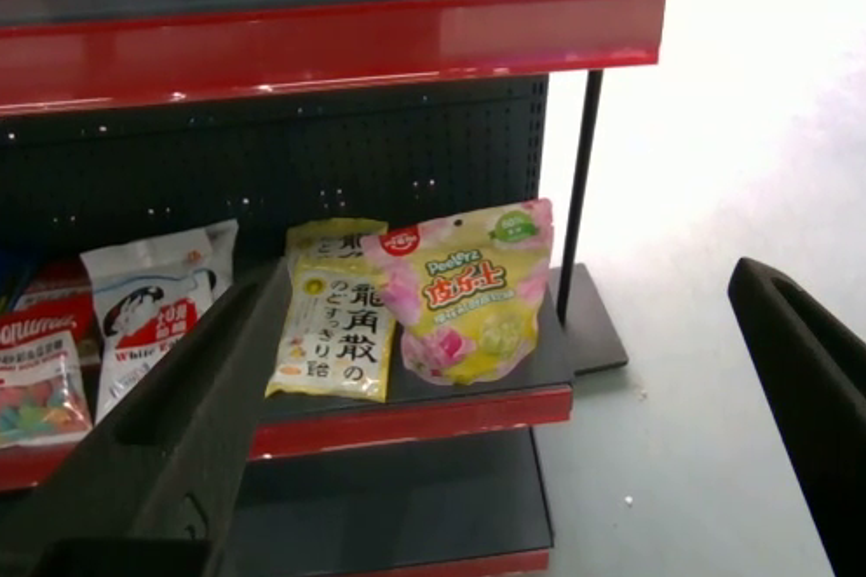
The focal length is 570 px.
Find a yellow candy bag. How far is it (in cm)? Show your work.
Location: (462, 265)
Endpoints: (396, 315), (546, 281)
Span in pixels = sqrt((546 - 396)^2 + (315 - 281)^2) = 154 px
Actual span ≈ 15.1 cm
Depth = focal length * actual span / span in pixels = 570 * 15.1 / 154 = 55.9 cm
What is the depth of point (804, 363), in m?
0.098
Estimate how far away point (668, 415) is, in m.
1.191
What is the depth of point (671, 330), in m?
1.310
